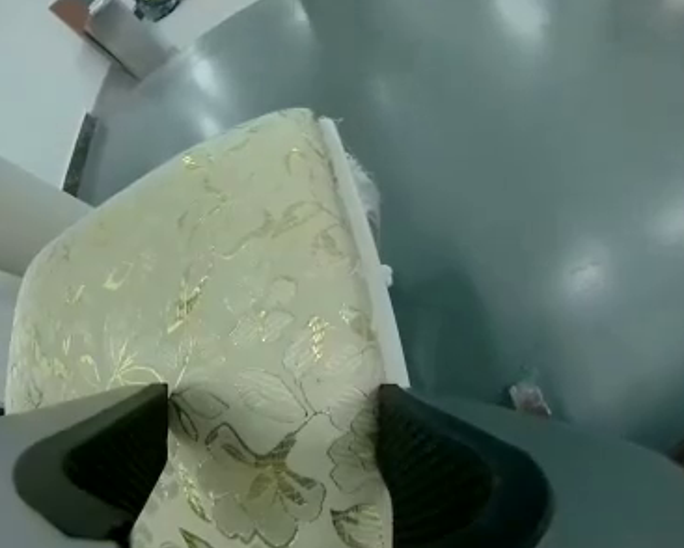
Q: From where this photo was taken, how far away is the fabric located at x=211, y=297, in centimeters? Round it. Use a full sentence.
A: The fabric located at x=211, y=297 is at a depth of 10 cm.
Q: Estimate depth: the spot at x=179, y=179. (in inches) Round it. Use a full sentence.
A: The depth of the spot at x=179, y=179 is 4 in.
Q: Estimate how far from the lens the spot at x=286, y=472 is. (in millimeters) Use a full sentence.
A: From the viewpoint of this photo, the spot at x=286, y=472 is 83 mm away.
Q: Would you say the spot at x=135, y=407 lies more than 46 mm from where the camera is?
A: yep
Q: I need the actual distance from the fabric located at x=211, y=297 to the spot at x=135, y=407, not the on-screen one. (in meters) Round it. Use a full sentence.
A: The real-world distance between the fabric located at x=211, y=297 and the spot at x=135, y=407 is approximately 0.05 m.
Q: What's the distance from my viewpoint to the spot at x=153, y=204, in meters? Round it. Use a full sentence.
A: The spot at x=153, y=204 is at a depth of 0.11 m.
